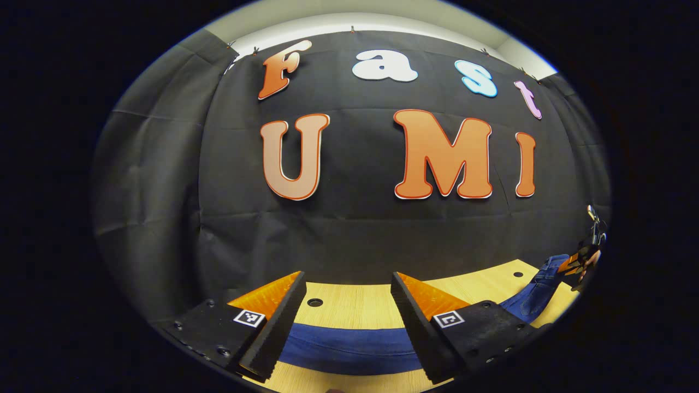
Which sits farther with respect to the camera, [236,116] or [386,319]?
[236,116]

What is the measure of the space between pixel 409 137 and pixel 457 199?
0.922ft

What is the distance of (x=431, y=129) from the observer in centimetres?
45.6

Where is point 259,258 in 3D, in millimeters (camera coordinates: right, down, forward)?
(-401, 287, 656)

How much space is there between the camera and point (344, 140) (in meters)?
0.512

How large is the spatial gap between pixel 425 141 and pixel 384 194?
0.756ft

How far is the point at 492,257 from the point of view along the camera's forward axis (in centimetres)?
56.8

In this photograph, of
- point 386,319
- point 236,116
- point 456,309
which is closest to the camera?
point 456,309

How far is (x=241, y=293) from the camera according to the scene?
60.9cm

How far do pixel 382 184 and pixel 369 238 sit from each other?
21.4 centimetres

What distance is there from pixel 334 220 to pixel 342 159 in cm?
22.6

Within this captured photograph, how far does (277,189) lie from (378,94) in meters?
0.513

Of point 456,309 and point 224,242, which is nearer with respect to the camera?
point 456,309

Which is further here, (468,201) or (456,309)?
(468,201)

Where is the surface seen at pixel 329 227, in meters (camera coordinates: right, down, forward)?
(-0.073, 0.100, 0.586)

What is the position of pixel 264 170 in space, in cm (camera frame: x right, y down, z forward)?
(-32.5, -13.6, 59.7)

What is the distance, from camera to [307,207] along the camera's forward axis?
1.916 ft

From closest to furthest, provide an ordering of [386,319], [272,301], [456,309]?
[456,309] → [272,301] → [386,319]

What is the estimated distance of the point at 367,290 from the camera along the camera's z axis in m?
0.632

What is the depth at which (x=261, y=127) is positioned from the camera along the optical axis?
562 millimetres

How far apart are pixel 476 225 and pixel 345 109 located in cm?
65.7

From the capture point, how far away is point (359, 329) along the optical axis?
382 mm

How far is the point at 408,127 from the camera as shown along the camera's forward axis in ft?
1.528
